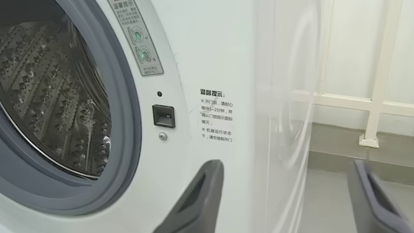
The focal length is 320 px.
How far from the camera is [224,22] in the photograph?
23.9 cm

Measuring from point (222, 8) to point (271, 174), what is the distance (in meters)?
0.19

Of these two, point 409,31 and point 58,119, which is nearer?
point 58,119

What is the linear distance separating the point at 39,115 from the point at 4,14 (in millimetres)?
180

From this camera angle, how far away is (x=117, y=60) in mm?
316

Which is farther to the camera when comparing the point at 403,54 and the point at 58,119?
the point at 403,54

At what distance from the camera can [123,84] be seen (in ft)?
1.06

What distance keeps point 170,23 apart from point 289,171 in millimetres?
291

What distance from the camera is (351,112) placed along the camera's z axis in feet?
3.52

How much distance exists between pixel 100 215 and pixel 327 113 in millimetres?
914

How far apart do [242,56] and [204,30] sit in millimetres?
35

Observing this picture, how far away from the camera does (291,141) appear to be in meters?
0.43

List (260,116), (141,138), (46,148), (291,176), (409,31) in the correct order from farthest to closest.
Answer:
(409,31)
(46,148)
(291,176)
(141,138)
(260,116)

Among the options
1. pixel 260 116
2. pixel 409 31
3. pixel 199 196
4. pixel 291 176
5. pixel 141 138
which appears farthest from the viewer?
pixel 409 31

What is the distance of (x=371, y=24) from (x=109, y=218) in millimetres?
938

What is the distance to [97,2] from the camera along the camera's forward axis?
11.95 inches

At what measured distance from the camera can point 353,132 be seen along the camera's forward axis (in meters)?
1.10

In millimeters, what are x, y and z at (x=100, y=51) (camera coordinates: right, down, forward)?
(-97, -60, 317)

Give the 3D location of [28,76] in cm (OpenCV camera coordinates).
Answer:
(-30.6, -7.0, 61.4)

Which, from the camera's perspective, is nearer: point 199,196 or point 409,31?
point 199,196

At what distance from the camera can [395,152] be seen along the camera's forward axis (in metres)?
1.00

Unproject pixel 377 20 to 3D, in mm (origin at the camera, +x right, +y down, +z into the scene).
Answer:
(543, -311, 932)

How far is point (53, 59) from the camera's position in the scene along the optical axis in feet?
2.23
